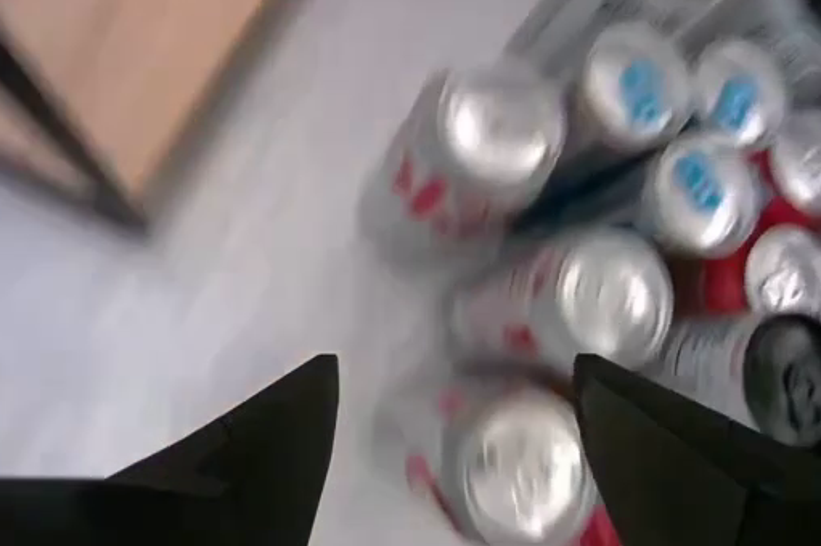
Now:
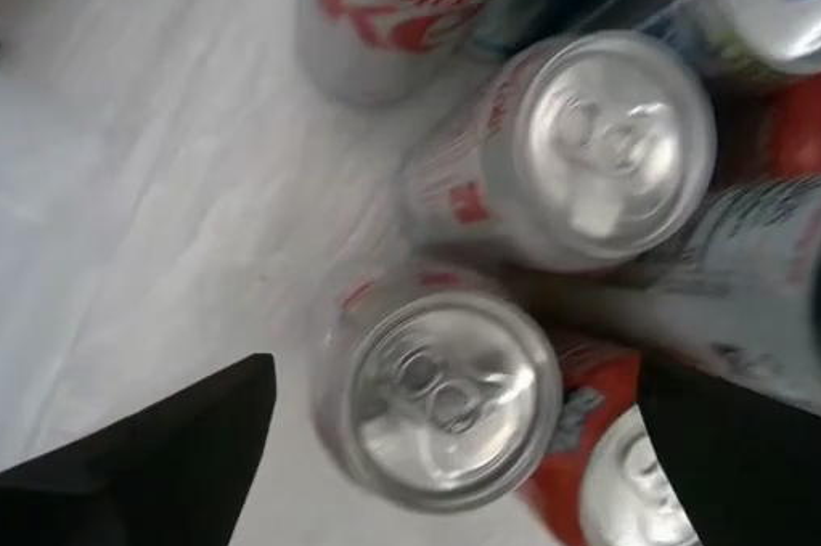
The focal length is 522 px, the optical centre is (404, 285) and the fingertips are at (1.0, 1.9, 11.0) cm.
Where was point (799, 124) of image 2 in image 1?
[720, 278]
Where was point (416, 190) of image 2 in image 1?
[465, 321]
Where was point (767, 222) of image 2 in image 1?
[711, 344]
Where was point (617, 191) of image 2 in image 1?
[617, 327]
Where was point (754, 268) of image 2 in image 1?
[708, 372]
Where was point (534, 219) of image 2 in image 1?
[567, 346]
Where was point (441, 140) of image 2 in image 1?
[489, 294]
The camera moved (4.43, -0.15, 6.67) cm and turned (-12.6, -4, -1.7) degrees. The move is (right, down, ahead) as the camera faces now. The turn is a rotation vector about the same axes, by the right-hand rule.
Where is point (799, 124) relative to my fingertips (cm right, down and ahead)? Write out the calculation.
Same point in image 1: (720, 278)
Lens distortion: small
Without the rotation = (720, 278) rotated by (12.6, 4, 1.7) degrees = (783, 169)
Disparity in y = 169 - 124 = 45 px
Pixels from centre = 169 - 285 = -116 px
Depth = (focal length * move down - pixels from centre * move ahead) / disparity = (522 * (-0.15) - (-116) * 6.67) / 45 = (-78.3 - (-773.72)) / 45 = 695.42 / 45 = 15.5 cm
Right of the camera: about 11.9 cm
Down from the camera: about -4.8 cm
Offset = (right, down, depth) - fingertips = (11.9, -4.8, 15.5) - (1.0, 1.9, 11.0) = (10.9, -6.7, 4.5) cm
Between the fingers? no
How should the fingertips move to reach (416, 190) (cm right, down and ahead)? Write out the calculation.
Same point in image 1: (465, 321)
Lens distortion: small
Without the rotation = (465, 321) rotated by (12.6, 4, 1.7) degrees = (504, 208)
Disparity in x = 504 - 416 = 88 px
Pixels from centre = 504 - 404 = 100 px
Depth = (focal length * move right - pixels from centre * move ahead) / disparity = (522 * 4.43 - 100 * 6.67) / 88 = (2312.46 - 667) / 88 = 1645.46 / 88 = 18.7 cm
Right of the camera = (x - centre x) * depth / focal length = (416 - 404) * 18.7 / 522 = 0.4 cm
Down from the camera = (y - centre y) * depth / focal length = (190 - 285) * 18.7 / 522 = -3.4 cm
Offset = (right, down, depth) - fingertips = (0.4, -3.4, 18.7) - (1.0, 1.9, 11.0) = (-0.6, -5.3, 7.7) cm
Between the fingers? no
